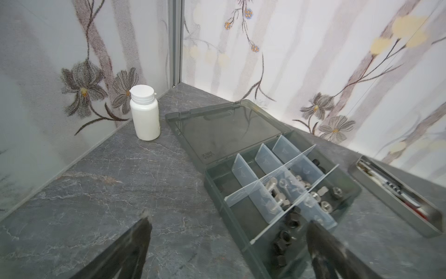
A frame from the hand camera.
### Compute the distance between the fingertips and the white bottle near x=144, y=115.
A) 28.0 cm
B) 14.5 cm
A

